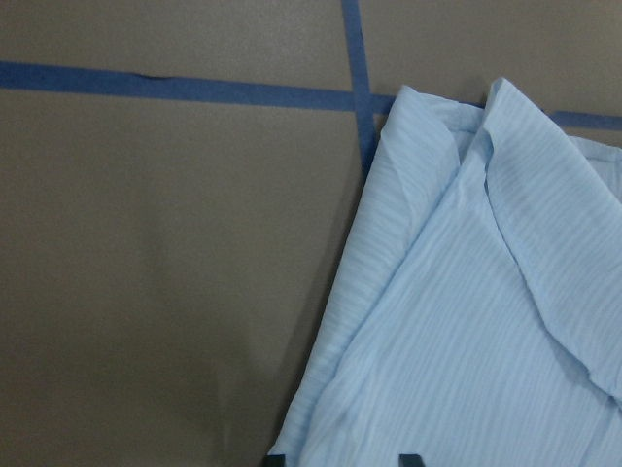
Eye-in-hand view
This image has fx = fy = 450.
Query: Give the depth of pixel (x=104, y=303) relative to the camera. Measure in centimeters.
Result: 15.8 centimeters
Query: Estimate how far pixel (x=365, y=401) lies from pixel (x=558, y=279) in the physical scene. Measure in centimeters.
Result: 12.9 centimeters
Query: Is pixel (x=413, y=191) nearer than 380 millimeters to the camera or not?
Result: Yep
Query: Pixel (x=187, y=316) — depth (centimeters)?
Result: 16.8 centimeters
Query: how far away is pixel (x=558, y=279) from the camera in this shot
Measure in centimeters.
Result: 24.2 centimeters
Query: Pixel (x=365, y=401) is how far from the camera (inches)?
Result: 7.5 inches
